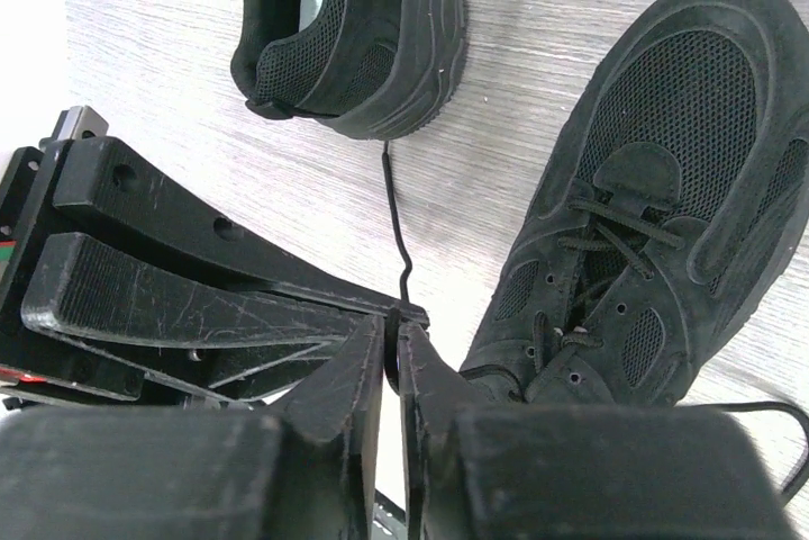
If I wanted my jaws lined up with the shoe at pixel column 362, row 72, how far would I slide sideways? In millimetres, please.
left by 15 millimeters
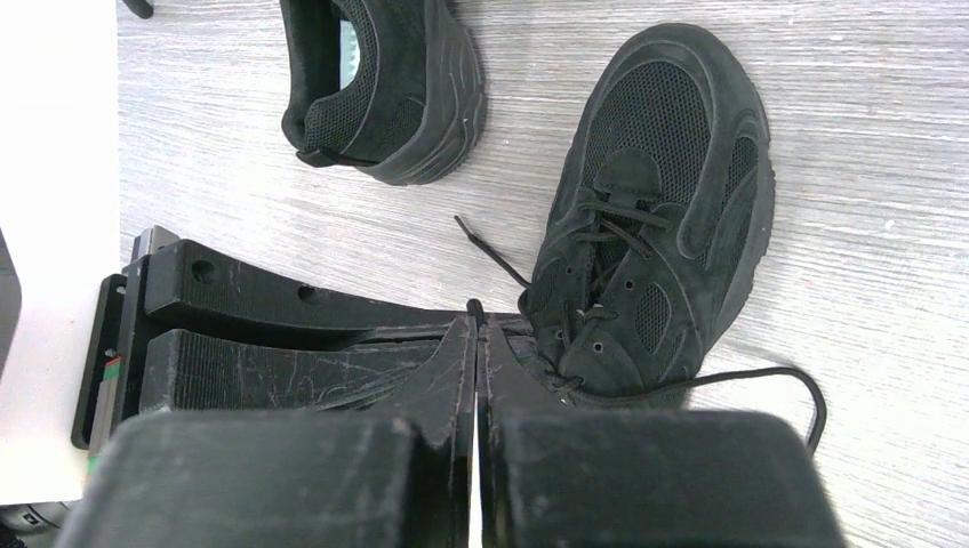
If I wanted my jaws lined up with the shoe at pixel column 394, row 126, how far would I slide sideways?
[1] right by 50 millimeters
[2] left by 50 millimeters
[2]
